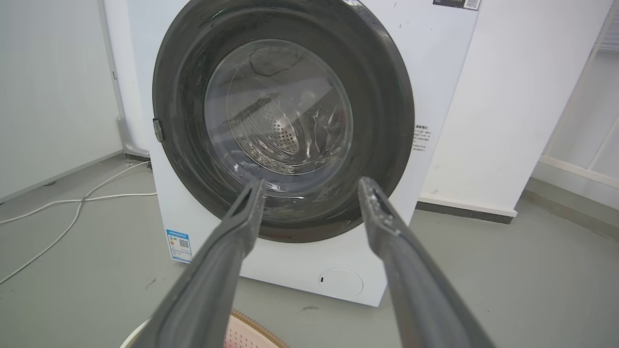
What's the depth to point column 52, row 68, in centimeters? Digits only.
92.0

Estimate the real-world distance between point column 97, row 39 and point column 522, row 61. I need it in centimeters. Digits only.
177.5

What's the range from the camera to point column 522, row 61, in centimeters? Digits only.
82.4

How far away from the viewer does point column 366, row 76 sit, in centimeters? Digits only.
37.4

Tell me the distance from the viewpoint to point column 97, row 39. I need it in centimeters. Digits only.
106.2

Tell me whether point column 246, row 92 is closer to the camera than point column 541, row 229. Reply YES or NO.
YES.

